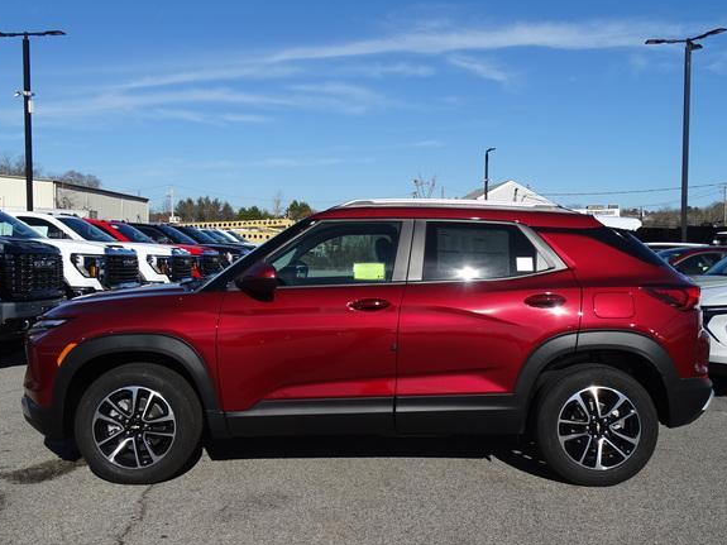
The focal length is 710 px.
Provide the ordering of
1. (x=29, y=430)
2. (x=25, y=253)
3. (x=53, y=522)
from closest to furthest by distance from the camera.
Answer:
(x=53, y=522), (x=29, y=430), (x=25, y=253)

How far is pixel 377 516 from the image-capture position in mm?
4050

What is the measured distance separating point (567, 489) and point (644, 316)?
1199 millimetres

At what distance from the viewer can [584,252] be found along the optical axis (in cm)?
455

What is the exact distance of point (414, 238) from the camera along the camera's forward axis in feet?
15.0

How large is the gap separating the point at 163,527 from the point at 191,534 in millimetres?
190

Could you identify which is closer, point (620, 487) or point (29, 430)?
point (620, 487)

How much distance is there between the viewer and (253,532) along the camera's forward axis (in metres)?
3.83

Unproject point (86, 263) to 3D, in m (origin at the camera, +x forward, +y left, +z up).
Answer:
(10.52, 4.11, 0.13)

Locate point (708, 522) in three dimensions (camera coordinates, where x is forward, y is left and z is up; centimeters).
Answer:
(398, -195, -141)

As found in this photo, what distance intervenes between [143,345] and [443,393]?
1873 millimetres

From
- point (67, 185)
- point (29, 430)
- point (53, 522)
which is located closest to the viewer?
point (53, 522)

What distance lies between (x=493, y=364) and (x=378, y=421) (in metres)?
0.80

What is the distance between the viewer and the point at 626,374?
4.49 m

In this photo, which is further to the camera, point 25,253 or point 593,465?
point 25,253

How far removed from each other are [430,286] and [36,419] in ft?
8.70

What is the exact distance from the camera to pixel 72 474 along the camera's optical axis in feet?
15.5

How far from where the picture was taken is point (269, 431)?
4.41 metres

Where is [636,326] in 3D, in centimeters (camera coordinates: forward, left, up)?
(438, -169, -34)

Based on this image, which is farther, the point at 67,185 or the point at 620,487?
the point at 67,185

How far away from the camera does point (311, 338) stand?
4311 mm

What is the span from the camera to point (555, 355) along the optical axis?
4.35 metres

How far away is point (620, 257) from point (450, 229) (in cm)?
111
